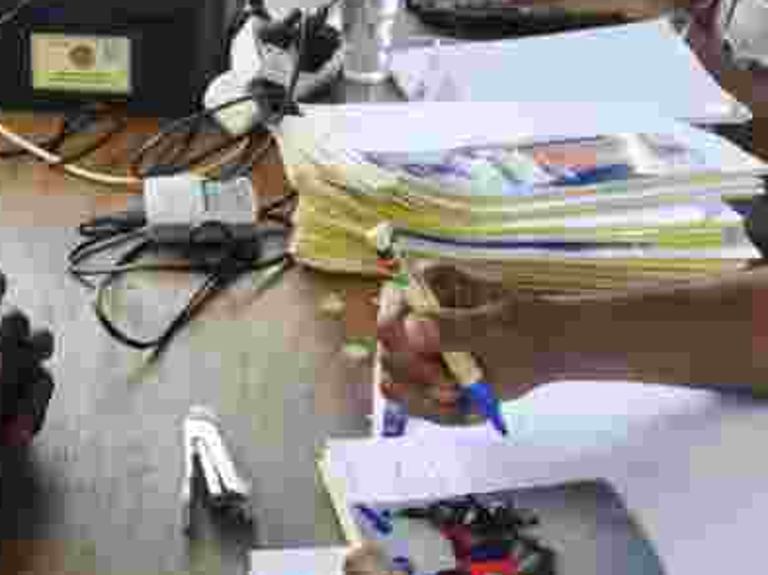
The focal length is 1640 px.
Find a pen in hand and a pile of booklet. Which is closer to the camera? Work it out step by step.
Pen in hand: at (428, 308), depth ≈ 102.0 cm
Pile of booklet: at (516, 192), depth ≈ 112.2 cm
Comparison: 102.0 < 112.2
Closer: pen in hand
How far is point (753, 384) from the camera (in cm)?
101.1
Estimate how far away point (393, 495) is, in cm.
91.0
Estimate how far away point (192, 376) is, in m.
1.061
